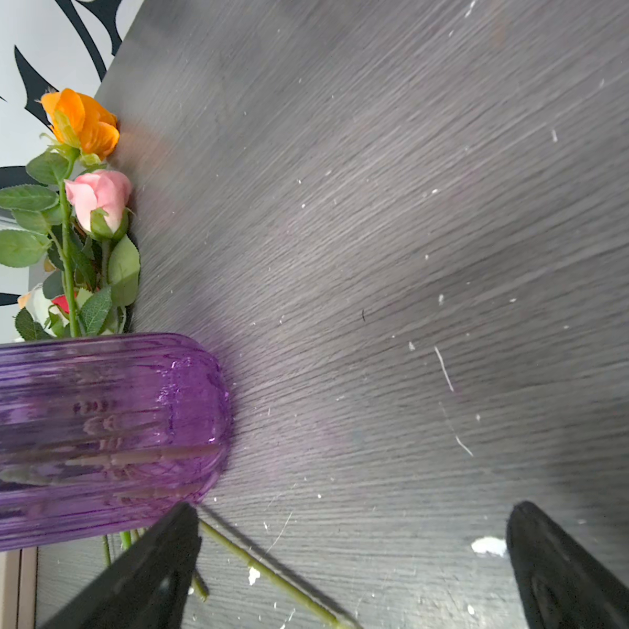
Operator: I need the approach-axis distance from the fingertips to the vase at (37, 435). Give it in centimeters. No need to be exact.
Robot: About 6 centimeters.
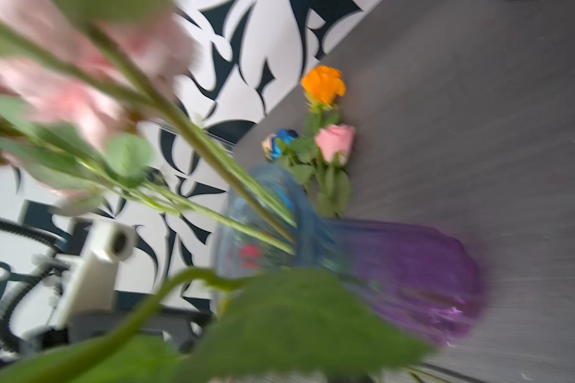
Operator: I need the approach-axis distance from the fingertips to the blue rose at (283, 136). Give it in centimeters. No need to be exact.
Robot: About 42 centimeters.
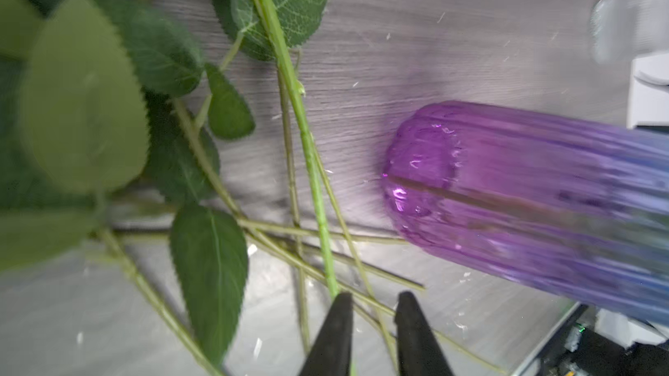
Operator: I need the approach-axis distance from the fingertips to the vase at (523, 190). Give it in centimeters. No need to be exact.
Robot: About 5 centimeters.
